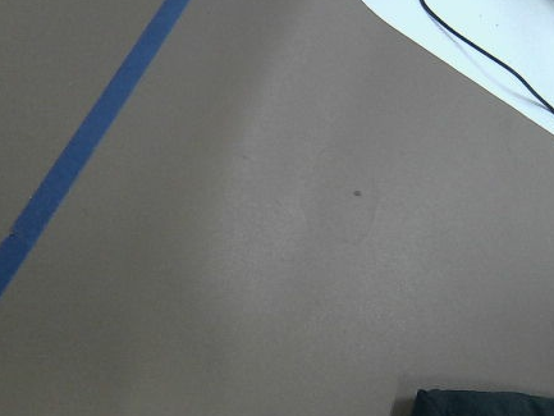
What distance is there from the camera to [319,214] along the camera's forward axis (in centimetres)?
28.2

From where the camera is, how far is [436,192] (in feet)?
1.045

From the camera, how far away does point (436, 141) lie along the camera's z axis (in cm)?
33.3

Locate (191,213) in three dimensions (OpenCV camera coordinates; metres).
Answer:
(-0.037, 0.002, 0.256)

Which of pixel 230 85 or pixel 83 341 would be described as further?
pixel 230 85

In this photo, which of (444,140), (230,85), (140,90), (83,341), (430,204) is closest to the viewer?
(83,341)

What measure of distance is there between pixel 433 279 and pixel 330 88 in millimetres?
112

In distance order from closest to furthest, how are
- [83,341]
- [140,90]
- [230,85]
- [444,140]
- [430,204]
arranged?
[83,341]
[140,90]
[230,85]
[430,204]
[444,140]

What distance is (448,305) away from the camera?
11.55 inches

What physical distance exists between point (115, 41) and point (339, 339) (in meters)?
0.167

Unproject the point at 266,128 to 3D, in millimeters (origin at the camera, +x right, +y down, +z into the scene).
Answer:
(-5, -38, 289)

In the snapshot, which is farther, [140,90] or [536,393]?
[536,393]

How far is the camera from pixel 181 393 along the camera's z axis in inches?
8.85

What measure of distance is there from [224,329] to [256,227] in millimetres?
49

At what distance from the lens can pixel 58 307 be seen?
219mm

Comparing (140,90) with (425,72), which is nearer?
(140,90)

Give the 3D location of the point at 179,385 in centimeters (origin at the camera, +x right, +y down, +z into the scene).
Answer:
(-3.7, 6.8, 22.6)

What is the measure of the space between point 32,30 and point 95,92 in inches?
1.46

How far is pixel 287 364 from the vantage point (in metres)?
0.247

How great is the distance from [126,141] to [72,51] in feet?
0.153

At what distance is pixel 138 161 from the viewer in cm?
25.5

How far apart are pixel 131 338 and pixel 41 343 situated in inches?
1.25

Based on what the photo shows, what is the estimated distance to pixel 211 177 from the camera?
0.874ft
